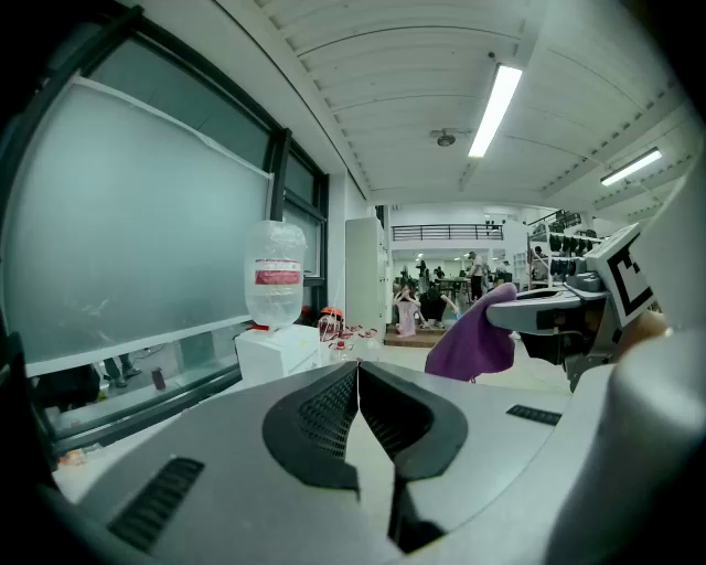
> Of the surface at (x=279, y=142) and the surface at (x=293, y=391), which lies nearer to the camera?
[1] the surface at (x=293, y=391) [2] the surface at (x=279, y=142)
1
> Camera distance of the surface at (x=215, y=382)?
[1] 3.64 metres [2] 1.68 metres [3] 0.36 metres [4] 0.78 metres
4
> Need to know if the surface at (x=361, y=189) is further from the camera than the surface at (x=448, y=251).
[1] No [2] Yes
1
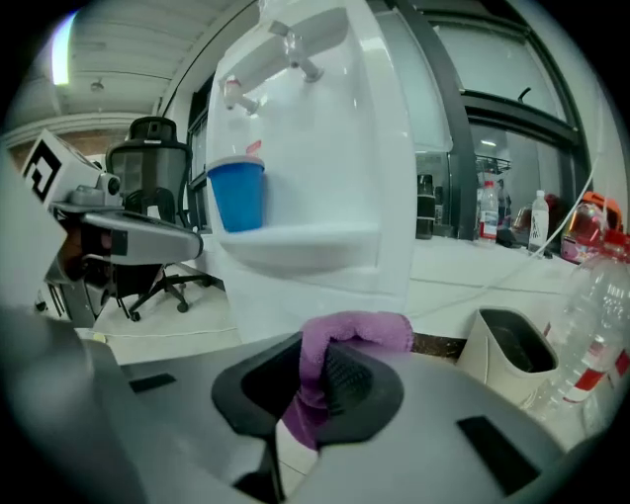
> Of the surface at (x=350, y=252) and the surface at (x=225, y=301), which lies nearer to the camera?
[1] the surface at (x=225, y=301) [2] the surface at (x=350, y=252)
2
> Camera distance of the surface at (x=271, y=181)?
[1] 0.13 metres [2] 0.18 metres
2
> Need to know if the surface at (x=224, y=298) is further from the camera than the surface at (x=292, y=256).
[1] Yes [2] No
1
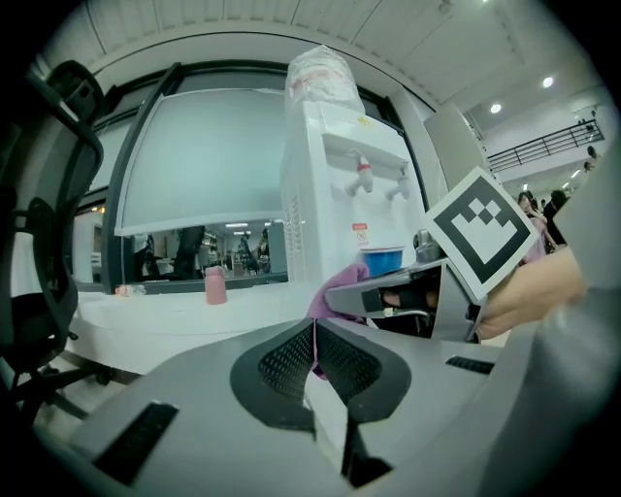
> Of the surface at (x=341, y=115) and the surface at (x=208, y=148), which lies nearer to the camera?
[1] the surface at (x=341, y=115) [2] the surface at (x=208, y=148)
1
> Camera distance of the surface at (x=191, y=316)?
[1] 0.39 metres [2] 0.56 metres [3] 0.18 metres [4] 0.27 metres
1
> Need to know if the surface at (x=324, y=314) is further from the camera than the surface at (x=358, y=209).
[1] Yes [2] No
2
